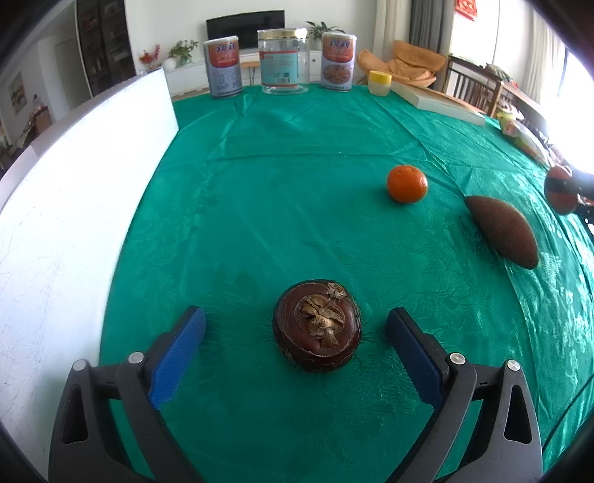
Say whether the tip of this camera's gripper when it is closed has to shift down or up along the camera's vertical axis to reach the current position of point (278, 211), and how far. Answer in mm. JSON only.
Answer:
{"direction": "up", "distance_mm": 60}

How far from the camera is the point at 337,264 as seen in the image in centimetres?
13.6

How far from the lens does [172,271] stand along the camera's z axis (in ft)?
0.437

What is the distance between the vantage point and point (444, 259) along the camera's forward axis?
0.445ft

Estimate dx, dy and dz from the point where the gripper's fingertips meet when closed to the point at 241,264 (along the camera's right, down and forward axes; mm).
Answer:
(-31, -23, 6)

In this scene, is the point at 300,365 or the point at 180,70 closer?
the point at 300,365

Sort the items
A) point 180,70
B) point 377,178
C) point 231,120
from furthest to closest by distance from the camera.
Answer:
1. point 180,70
2. point 231,120
3. point 377,178

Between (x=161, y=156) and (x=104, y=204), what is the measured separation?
12.0cm

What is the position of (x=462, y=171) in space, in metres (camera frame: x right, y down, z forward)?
(0.200, -0.089, 0.207)

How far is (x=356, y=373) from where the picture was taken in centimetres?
9.7

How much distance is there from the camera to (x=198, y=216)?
0.161m

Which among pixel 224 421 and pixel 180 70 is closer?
pixel 224 421

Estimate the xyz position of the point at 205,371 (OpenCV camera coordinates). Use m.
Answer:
(-0.045, 0.064, 0.098)

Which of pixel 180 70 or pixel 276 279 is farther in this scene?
pixel 180 70

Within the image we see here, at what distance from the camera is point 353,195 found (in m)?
0.173

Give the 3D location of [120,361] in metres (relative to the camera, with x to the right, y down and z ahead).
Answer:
(-0.104, 0.069, 0.095)

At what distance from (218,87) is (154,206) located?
302 millimetres

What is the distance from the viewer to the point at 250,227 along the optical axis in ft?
0.503

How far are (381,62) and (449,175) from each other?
7.024ft

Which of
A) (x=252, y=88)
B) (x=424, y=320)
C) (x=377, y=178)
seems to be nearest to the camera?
(x=424, y=320)

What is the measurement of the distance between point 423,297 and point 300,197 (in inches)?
4.41

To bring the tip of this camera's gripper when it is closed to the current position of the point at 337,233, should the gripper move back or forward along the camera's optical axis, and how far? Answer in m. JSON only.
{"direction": "forward", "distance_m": 0.019}

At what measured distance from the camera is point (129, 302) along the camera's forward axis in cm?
11.9

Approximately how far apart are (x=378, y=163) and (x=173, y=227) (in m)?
0.192

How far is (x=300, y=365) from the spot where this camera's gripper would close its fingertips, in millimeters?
43

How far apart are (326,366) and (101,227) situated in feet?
0.557

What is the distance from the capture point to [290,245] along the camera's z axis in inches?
5.68
